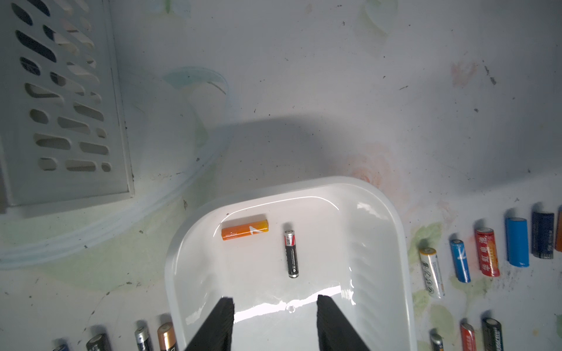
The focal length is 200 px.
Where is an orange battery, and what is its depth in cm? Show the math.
Pixel: (258, 227)
Endpoints: (221, 234), (268, 225)
Size in pixels = √((268 − 221)² + (234 − 225)²) = 48 px
Physical size ≈ 4.3 cm
Depth = focal length × physical size / size in pixels = 200 × 4.3 / 48 = 17.9 cm
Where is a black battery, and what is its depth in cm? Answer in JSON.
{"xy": [490, 324], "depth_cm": 21.9}
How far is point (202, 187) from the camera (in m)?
0.183
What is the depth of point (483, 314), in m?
0.224
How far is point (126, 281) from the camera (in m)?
0.187
